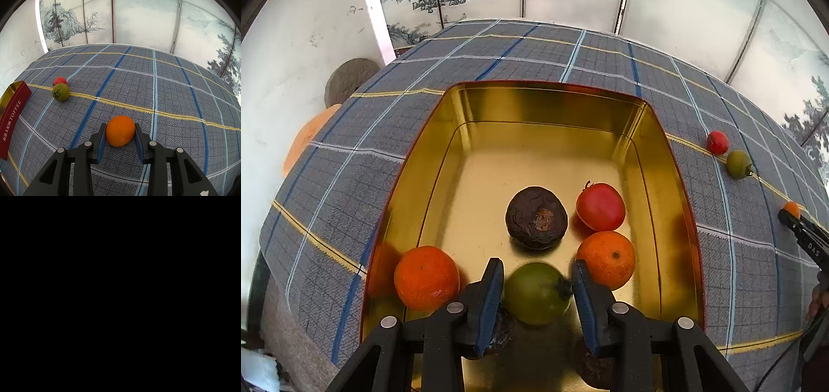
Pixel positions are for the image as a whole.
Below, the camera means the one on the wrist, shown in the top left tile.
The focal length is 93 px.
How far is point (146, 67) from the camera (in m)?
0.235
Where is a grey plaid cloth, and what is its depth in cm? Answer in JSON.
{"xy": [150, 90], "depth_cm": 17.6}
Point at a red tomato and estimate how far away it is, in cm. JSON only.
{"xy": [60, 80], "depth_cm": 16.7}
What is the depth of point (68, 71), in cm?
23.3
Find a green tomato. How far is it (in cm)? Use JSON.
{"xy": [60, 92], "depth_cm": 14.0}
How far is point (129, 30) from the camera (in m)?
0.562
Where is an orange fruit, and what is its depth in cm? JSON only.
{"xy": [120, 130], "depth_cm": 9.6}
